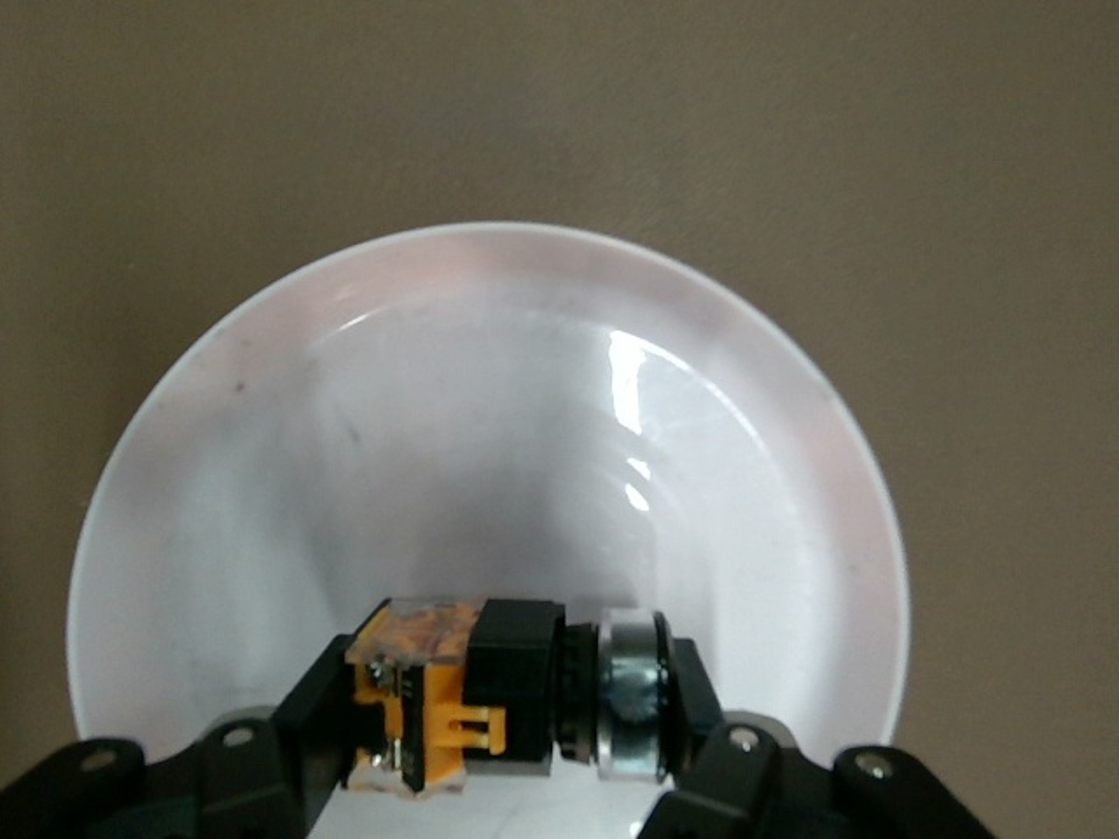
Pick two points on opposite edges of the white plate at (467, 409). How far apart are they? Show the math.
Real size ≈ 17.1 cm
Opposite edges: (97, 490), (885, 492)
Size in the image = √((885 − 97)² + (492 − 490)²) = 788 px
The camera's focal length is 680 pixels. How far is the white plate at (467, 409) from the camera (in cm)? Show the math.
Depth = focal length × real size ÷ size in the image = 680 × 17.1 ÷ 788 = 14.8 cm
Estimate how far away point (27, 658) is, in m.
0.16
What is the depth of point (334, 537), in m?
0.16
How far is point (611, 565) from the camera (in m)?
0.17
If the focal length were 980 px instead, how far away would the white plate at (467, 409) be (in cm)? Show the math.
Depth = focal length × real size ÷ size in the image = 980 × 17.1 ÷ 788 = 21.3 cm
